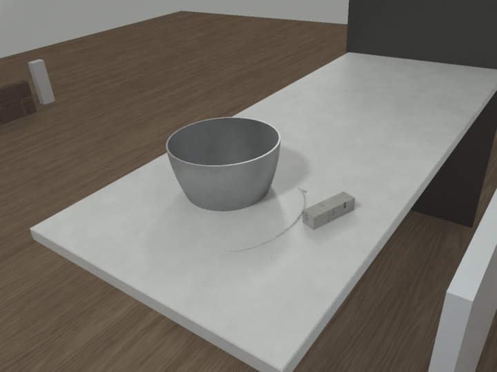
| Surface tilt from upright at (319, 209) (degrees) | 89 |
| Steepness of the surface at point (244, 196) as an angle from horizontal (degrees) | 74 |
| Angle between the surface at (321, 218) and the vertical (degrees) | 1 |
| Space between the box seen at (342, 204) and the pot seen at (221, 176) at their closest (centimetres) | 10 |
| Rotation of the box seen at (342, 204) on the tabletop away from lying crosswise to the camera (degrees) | 35 |
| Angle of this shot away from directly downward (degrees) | 59 |
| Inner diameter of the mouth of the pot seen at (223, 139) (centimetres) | 22 |
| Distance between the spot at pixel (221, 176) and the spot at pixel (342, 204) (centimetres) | 23 |
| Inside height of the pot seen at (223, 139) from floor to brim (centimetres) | 11 |
